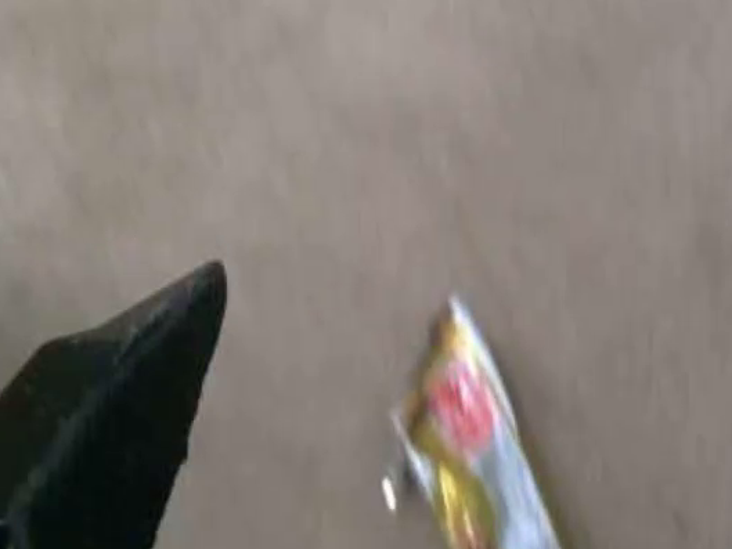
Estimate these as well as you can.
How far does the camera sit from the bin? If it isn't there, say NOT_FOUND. NOT_FOUND
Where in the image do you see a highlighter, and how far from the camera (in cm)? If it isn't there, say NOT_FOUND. NOT_FOUND
